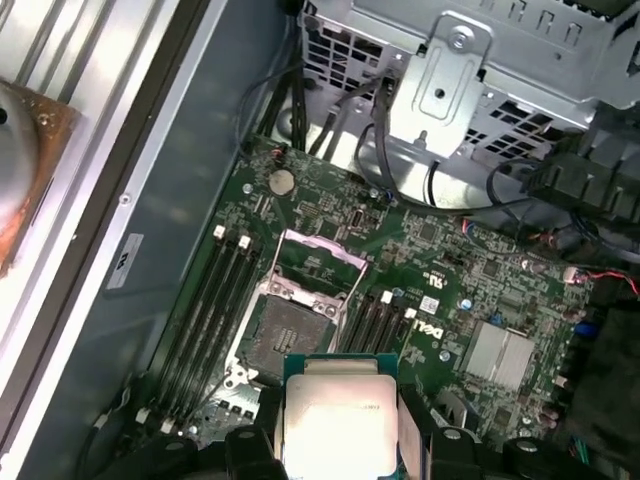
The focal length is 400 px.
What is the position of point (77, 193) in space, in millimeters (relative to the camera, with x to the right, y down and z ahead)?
(-203, -43, 333)

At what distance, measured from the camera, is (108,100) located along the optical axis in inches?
13.29

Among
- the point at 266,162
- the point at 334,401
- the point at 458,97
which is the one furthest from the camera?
the point at 266,162

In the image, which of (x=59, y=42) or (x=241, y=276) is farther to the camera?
(x=59, y=42)

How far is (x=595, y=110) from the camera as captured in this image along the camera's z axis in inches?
9.54

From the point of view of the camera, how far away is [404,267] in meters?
0.316

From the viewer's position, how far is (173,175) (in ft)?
0.672

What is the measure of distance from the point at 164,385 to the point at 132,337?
6.8 cm

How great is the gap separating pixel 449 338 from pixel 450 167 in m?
0.142

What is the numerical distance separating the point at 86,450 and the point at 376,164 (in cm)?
29.0

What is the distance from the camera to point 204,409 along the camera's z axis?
30.5 centimetres

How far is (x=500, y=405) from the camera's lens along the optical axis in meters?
0.312

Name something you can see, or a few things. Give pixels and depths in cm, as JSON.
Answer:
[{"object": "cpu", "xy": [338, 410], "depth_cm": 14.8}]

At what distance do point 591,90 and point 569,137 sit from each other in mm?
32

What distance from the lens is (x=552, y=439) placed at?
0.304m

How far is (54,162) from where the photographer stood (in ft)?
1.081

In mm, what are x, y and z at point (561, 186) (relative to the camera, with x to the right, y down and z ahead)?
(152, -36, 245)

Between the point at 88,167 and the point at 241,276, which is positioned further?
the point at 88,167
